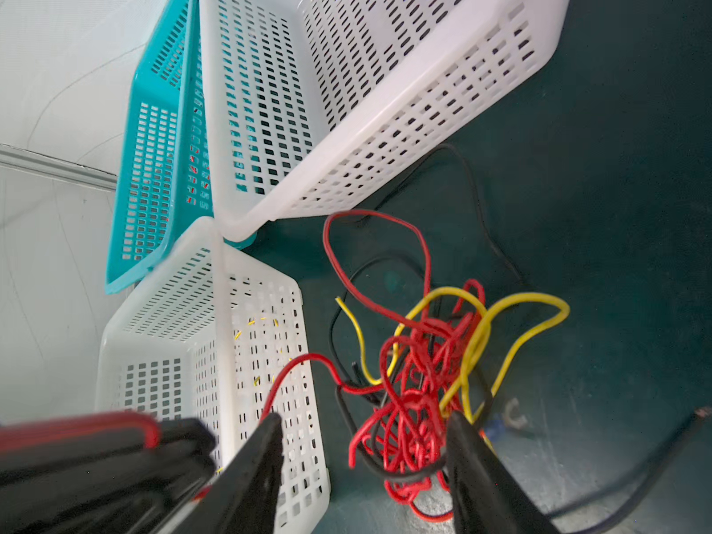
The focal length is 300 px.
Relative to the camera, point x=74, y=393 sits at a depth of 26 inches.
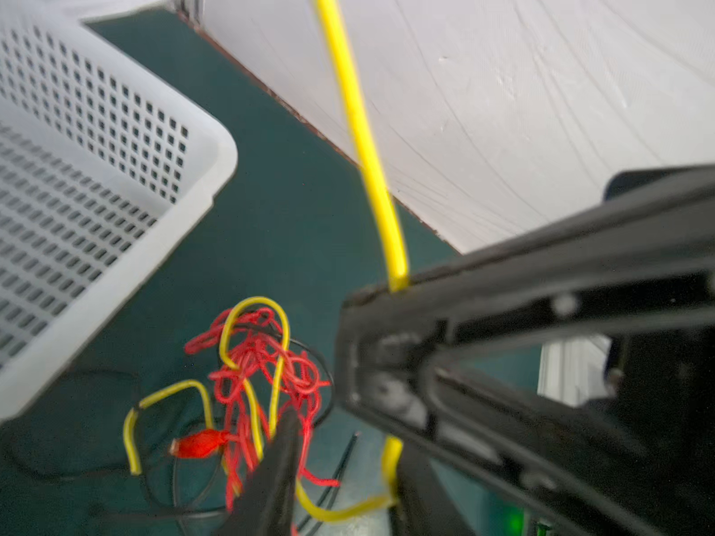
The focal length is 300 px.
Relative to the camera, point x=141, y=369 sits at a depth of 9 inches.
